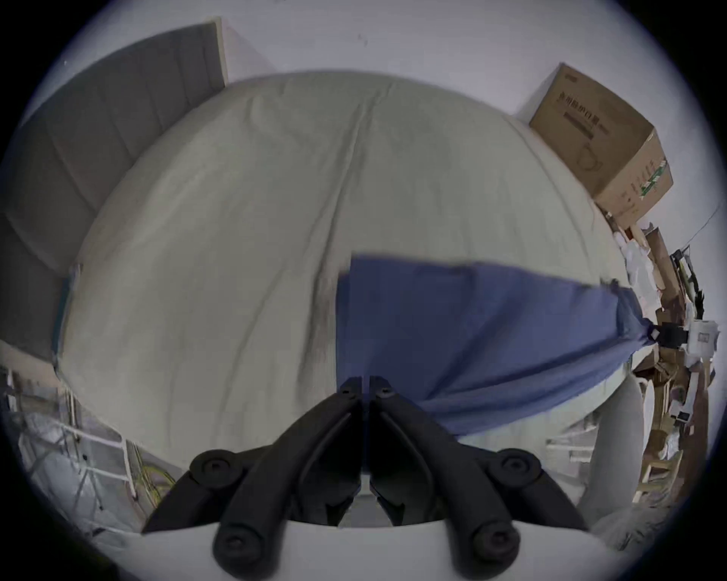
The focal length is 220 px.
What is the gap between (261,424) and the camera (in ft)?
0.41

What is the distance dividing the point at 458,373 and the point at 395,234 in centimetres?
14.0

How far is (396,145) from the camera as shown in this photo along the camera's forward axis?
0.29 meters

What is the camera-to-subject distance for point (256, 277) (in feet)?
0.56

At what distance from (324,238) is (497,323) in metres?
0.18

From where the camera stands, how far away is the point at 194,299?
0.505 ft

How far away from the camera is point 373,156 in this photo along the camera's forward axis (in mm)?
264

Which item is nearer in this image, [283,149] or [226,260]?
[226,260]

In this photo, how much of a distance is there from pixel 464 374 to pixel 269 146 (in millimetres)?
374

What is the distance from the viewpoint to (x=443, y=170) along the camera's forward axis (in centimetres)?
27.4

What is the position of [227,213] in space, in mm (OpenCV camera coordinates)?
(-150, -86, 197)

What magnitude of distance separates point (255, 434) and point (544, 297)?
1.005 ft

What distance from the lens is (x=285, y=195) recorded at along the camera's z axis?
0.702 feet

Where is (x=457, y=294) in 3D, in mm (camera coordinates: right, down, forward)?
(84, 3, 181)

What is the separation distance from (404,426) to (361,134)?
14.96 inches

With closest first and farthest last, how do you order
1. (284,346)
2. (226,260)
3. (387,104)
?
(284,346)
(226,260)
(387,104)

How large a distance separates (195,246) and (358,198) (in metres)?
0.18

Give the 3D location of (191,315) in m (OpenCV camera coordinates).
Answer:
(-0.150, 0.021, 0.148)

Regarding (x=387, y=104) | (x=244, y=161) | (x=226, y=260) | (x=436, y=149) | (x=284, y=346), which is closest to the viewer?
(x=284, y=346)

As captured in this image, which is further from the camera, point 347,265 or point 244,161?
point 244,161

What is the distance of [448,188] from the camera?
255 millimetres

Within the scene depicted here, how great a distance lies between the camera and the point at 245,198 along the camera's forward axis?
8.18 inches

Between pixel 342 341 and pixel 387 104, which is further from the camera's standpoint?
pixel 387 104
